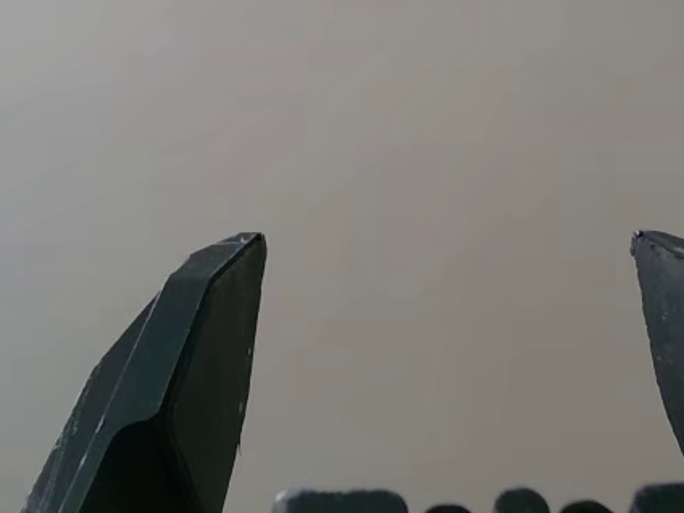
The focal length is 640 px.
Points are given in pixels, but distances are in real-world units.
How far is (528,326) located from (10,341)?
18.9cm

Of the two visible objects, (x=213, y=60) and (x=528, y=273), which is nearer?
(x=528, y=273)

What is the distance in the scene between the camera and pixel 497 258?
0.872ft

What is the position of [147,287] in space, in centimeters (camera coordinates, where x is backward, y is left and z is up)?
(-26.1, 7.7, -1.2)

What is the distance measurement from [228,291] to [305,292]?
0.494 feet

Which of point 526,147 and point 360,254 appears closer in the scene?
point 360,254

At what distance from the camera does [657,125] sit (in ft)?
1.14

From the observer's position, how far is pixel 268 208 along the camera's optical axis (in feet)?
0.98

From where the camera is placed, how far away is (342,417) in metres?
0.21

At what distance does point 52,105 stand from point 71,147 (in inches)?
2.09

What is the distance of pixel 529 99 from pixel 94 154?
0.811ft

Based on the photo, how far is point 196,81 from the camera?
39.4 cm

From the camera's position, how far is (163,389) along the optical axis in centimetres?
8.3

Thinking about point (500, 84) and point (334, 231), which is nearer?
point (334, 231)

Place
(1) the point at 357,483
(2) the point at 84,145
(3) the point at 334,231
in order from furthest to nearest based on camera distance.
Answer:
(2) the point at 84,145, (3) the point at 334,231, (1) the point at 357,483

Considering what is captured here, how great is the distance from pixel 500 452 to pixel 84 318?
159 millimetres

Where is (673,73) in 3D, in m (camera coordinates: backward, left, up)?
(-0.391, -0.217, 0.120)

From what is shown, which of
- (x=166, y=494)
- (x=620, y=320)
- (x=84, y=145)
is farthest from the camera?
(x=84, y=145)

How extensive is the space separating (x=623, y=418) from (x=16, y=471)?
18.7 centimetres

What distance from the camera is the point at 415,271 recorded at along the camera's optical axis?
26.2cm

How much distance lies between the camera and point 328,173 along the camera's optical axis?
1.055ft

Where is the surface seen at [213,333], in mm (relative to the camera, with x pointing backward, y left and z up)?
(-98, 19, -11)

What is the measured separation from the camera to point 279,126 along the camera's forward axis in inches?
13.97
